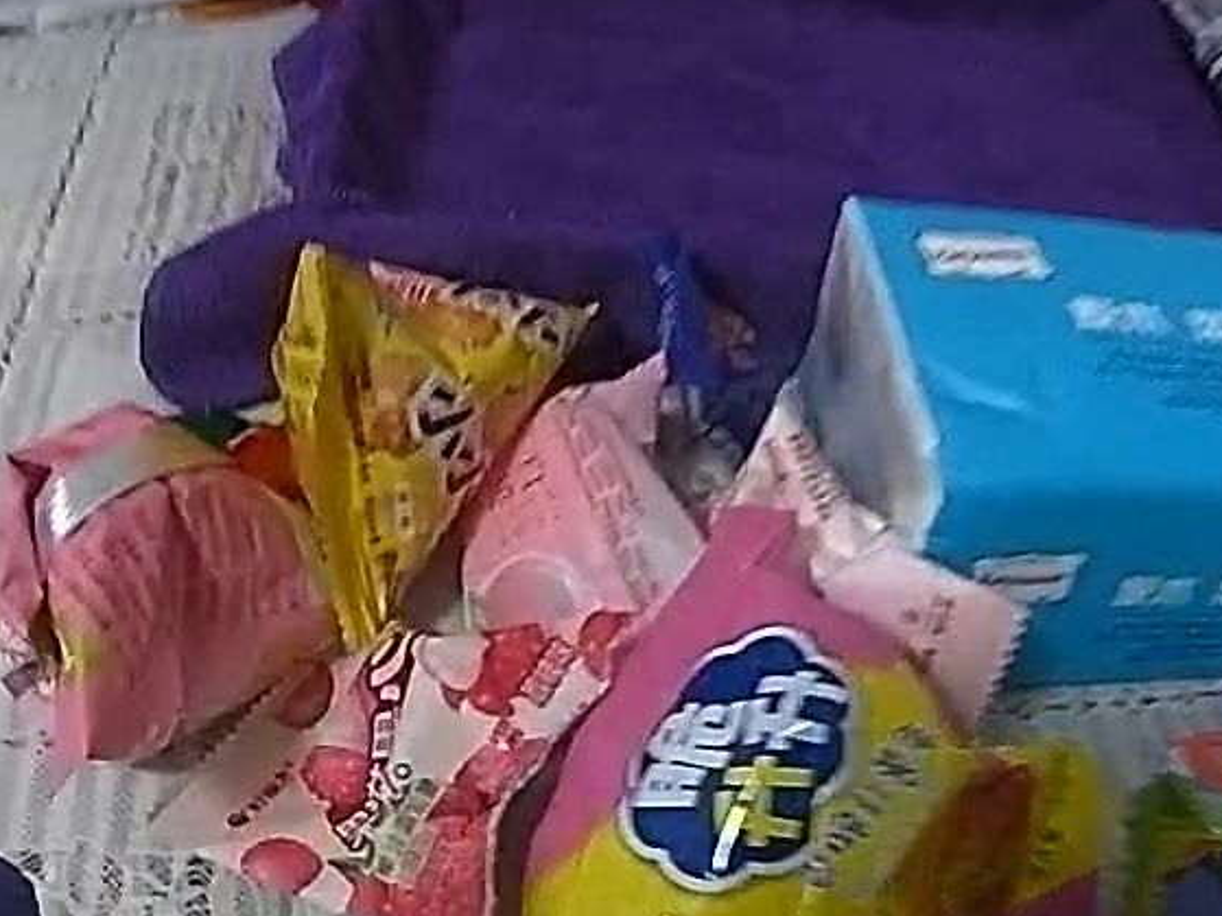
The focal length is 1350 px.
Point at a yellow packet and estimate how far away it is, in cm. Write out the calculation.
Location: (409, 405)
Opposite edges: (339, 644), (445, 281)
Size in pixels = √((445 − 339)² + (644 − 281)²) = 378 px
Physical size ≈ 7.3 cm
Depth = focal length × physical size / size in pixels = 1350 × 7.3 / 378 = 26.1 cm
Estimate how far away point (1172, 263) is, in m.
0.274
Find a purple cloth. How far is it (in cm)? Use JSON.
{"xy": [759, 77], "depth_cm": 42.0}
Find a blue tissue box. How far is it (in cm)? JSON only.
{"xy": [1153, 449], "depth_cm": 23.4}
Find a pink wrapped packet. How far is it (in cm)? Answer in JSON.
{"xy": [147, 580], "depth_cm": 20.4}
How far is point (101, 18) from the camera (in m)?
0.427
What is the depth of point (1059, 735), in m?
0.258
